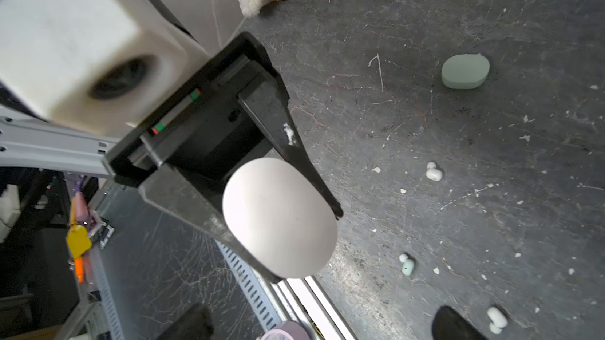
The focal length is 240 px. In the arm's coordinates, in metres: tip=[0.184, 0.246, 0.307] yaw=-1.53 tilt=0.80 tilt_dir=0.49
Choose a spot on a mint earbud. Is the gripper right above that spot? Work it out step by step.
Mint earbud: at (406, 265)
Where the gripper would land: (402, 259)
Error right in the picture: about 0.004 m
Error up in the picture: about -0.006 m
Picture right, in the arm's axes = (cos(yaw), sin(yaw)) = (cos(-1.53), sin(-1.53)) = (0.041, -0.999)
Picture up, in the arm's axes = (-sin(yaw), cos(yaw)) = (0.999, 0.041)
Move = error right * picture right + error up * picture up = 0.004 * (0.041, -0.999) + (-0.006) * (0.999, 0.041) = (-0.006, -0.004) m
Target = tip + move = (0.184, 0.246) + (-0.006, -0.004) = (0.178, 0.242) m
Distance to move = sqrt((-0.006)^2 + (-0.004)^2) = 0.007 m
Lined up (within 0.02 m)? 0.007 < 0.02, so yes
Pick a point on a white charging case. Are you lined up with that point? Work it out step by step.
White charging case: at (279, 219)
Where the gripper would land: (402, 259)
Error right in the picture: about -0.021 m
Error up in the picture: about 0.036 m
Picture right, in the arm's axes = (cos(yaw), sin(yaw)) = (cos(-1.53), sin(-1.53)) = (0.041, -0.999)
Picture up, in the arm's axes = (-sin(yaw), cos(yaw)) = (0.999, 0.041)
Move = error right * picture right + error up * picture up = -0.021 * (0.041, -0.999) + 0.036 * (0.999, 0.041) = (0.035, 0.022) m
Target = tip + move = (0.184, 0.246) + (0.035, 0.022) = (0.219, 0.268) m
Distance to move = sqrt(0.035^2 + 0.022^2) = 0.041 m
Lined up (within 0.02 m)? 0.041 >= 0.02, so no
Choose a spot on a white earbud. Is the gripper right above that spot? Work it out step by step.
White earbud: at (434, 173)
Where the gripper would land: (402, 259)
Error right in the picture: about 0.053 m
Error up in the picture: about 0.112 m
Picture right, in the arm's axes = (cos(yaw), sin(yaw)) = (cos(-1.53), sin(-1.53)) = (0.041, -0.999)
Picture up, in the arm's axes = (-sin(yaw), cos(yaw)) = (0.999, 0.041)
Move = error right * picture right + error up * picture up = 0.053 * (0.041, -0.999) + 0.112 * (0.999, 0.041) = (0.114, -0.048) m
Target = tip + move = (0.184, 0.246) + (0.114, -0.048) = (0.298, 0.198) m
Distance to move = sqrt(0.114^2 + (-0.048)^2) = 0.124 m
Lined up (within 0.02 m)? 0.124 >= 0.02, so no
